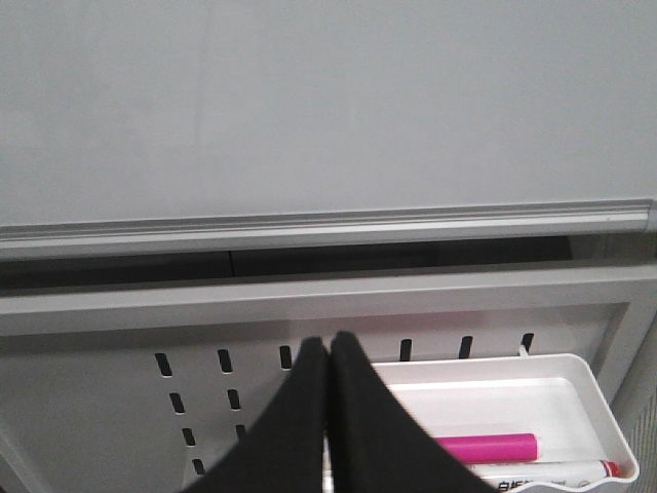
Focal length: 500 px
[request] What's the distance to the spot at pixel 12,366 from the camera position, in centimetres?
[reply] Roughly 31.7 cm.
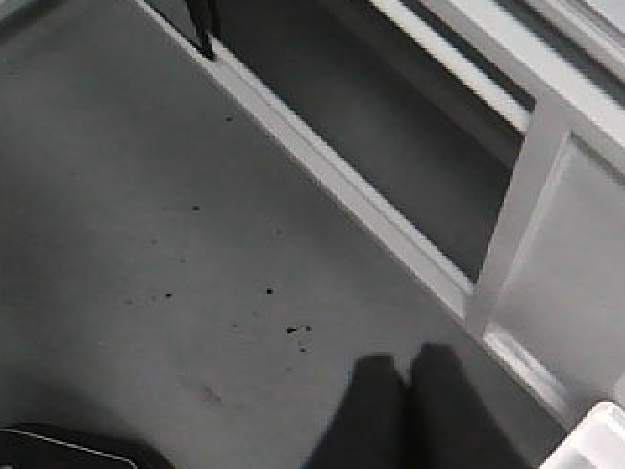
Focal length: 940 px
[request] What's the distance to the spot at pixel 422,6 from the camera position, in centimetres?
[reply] Roughly 44.6 cm.
